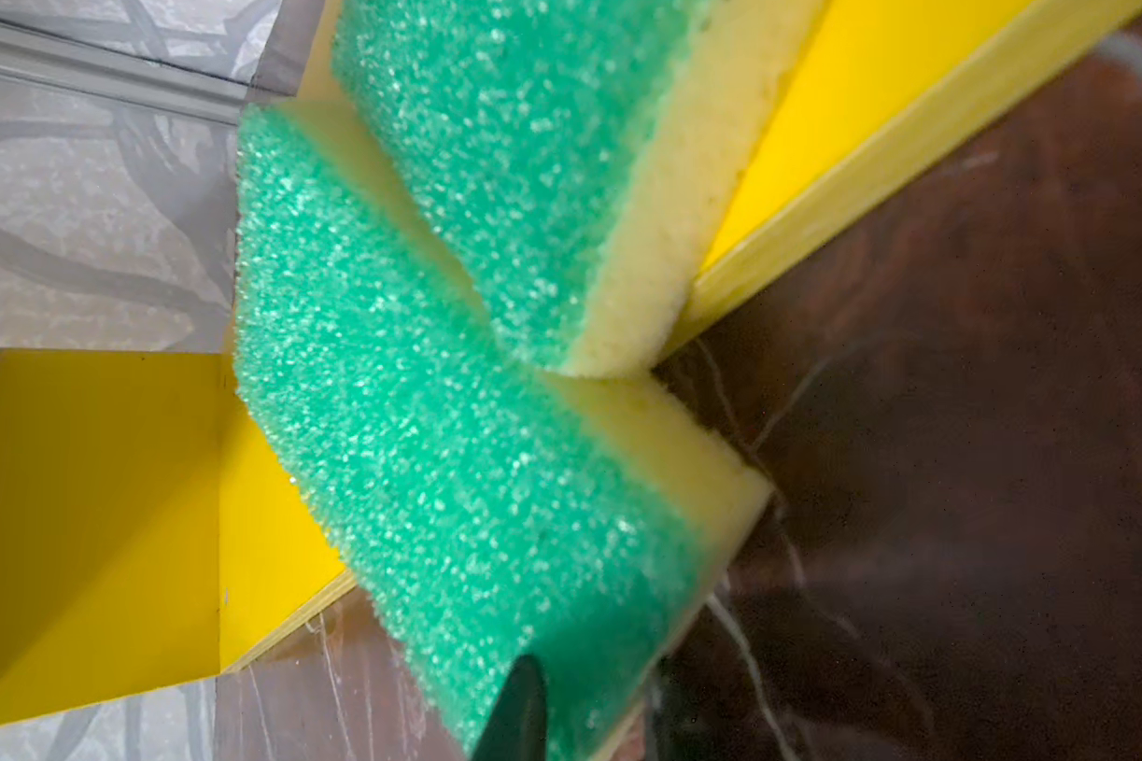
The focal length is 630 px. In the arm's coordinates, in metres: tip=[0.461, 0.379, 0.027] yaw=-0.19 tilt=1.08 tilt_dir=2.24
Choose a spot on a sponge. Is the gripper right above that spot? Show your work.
Sponge: pixel (537, 514)
Spot straight below the gripper: (650, 662)
Error right in the image: about 0.010 m, after correcting for the viewing angle (in raw pixels, the point is left of the landing spot)
Error up in the image: about 0.024 m
Image right, in the arm's axes = (cos(yaw), sin(yaw)) = (cos(-0.19), sin(-0.19)) = (0.982, -0.189)
Image up, in the arm's axes = (-sin(yaw), cos(yaw)) = (0.189, 0.982)
Move = error right * image right + error up * image up = 0.010 * (0.982, -0.189) + 0.024 * (0.189, 0.982) = (0.014, 0.022) m
Target = tip + move = (0.461, 0.379) + (0.014, 0.022) = (0.475, 0.401) m
Distance to move = sqrt(0.014^2 + 0.022^2) = 0.026 m
Lined up (within 0.02 m)? 0.026 >= 0.02, so no
